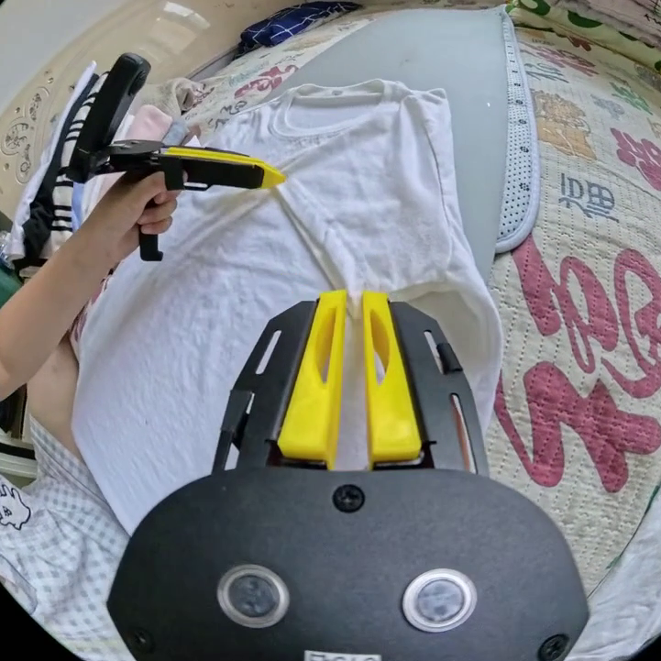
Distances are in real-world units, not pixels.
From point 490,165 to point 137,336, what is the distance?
1.805 feet

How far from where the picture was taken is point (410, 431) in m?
0.066

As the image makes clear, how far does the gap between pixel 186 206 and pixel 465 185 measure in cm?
43.2

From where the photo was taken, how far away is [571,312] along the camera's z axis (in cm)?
18.9

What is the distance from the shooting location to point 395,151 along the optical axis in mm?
266

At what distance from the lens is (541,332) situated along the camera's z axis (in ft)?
0.655

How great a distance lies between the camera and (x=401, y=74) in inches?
13.94

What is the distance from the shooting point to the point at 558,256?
203 millimetres

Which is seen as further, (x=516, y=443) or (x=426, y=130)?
(x=426, y=130)

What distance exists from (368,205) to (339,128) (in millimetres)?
187

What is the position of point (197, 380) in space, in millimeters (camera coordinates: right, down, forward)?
(-155, 61, 280)

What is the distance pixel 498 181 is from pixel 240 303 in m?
0.333

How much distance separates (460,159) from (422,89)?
0.232 meters

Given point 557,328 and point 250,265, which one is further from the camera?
point 250,265

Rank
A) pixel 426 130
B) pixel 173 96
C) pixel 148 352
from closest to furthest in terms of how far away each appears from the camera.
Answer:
1. pixel 426 130
2. pixel 148 352
3. pixel 173 96

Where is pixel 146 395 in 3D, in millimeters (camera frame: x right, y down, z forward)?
(-255, 95, 305)

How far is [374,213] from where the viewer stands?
0.833 ft

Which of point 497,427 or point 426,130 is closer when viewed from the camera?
point 497,427

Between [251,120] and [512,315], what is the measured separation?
0.603m

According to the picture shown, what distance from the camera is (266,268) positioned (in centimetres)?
28.3

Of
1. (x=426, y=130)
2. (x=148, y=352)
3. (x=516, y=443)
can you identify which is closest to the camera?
(x=516, y=443)

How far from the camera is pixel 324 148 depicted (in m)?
0.310

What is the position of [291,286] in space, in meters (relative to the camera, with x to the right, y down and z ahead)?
(-0.042, -0.046, 0.267)
